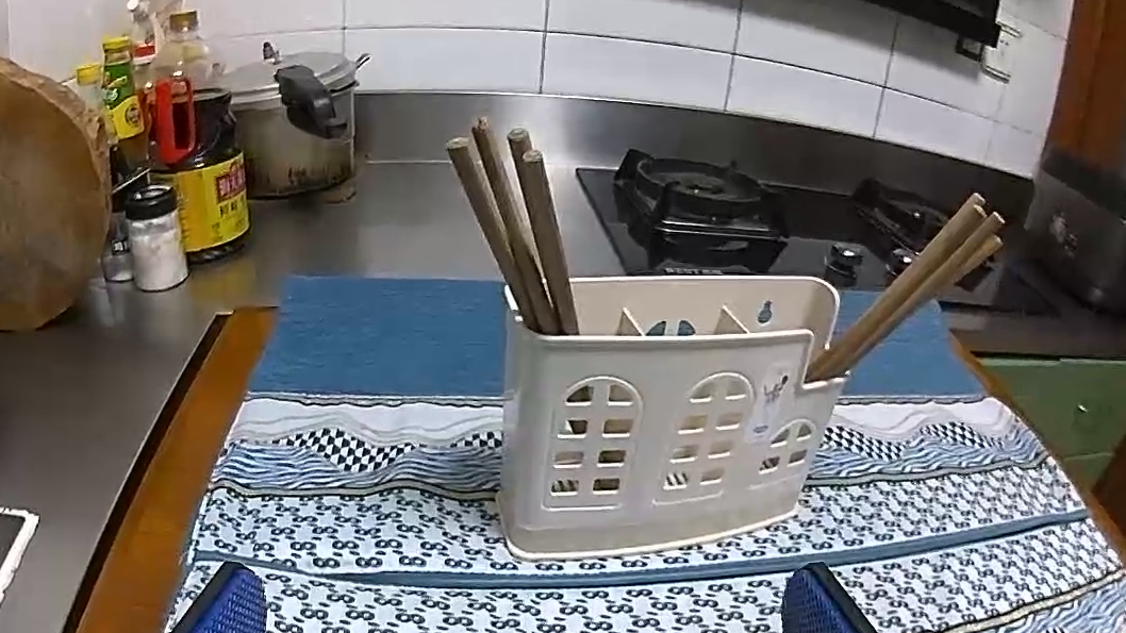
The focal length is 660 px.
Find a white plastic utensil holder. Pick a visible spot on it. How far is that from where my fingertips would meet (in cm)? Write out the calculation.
Where the fingertips would meet: pixel (522, 556), depth ≈ 13.1 cm
White plastic utensil holder: pixel (667, 425), depth ≈ 32.0 cm
Forward = object depth - fingertip depth = 32.0 - 13.1 = 18.9 cm
Right of the fingertips ≈ 7.1 cm
Down from the fingertips ≈ -1.5 cm
Straight-line distance = √(forward² + right² + down²) = √(18.9² + 7.1² + (-1.5)²) = 20.2 cm
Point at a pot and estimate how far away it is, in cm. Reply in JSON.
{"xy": [290, 103], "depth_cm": 73.7}
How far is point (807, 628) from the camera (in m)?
0.098
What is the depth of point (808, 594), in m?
0.099
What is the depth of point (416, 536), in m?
0.360
